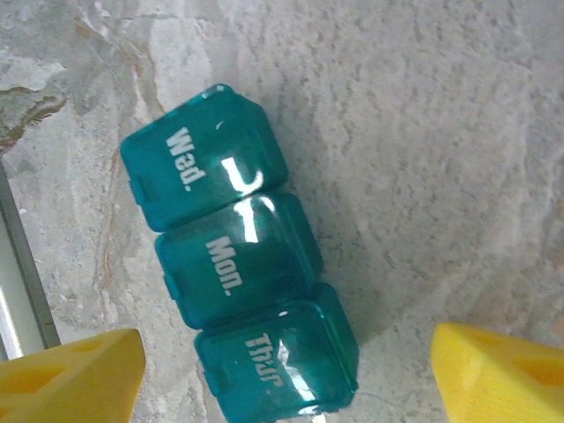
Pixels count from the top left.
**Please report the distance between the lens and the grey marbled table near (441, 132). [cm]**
9.2 cm.

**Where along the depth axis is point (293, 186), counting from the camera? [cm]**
10.6 cm.

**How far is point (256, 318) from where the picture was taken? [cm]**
9.1 cm.

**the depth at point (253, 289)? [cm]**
9.0 cm.

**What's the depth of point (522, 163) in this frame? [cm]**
8.7 cm.

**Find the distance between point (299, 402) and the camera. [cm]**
9.0 cm.

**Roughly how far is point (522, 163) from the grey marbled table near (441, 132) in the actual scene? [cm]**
2.1 cm.

